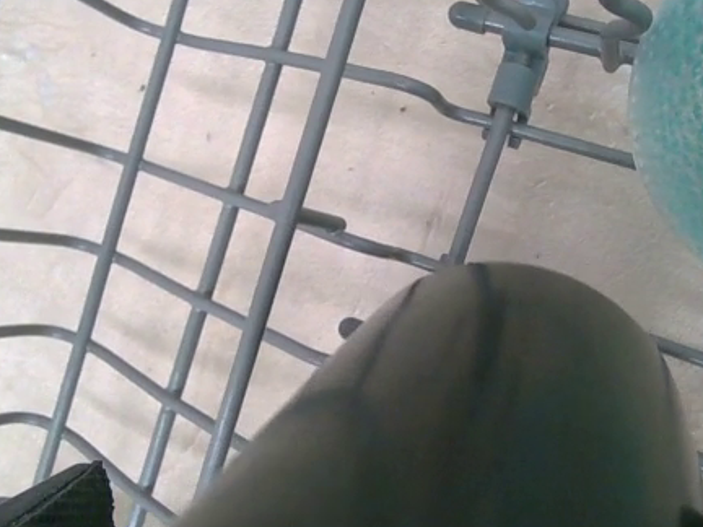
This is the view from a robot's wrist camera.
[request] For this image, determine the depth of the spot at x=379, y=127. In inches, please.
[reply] About 8.2 inches.
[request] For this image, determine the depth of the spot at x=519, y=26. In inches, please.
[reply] About 6.0 inches.
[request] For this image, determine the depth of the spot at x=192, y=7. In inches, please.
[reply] About 9.4 inches.
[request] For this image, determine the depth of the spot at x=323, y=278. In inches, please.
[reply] About 8.3 inches.
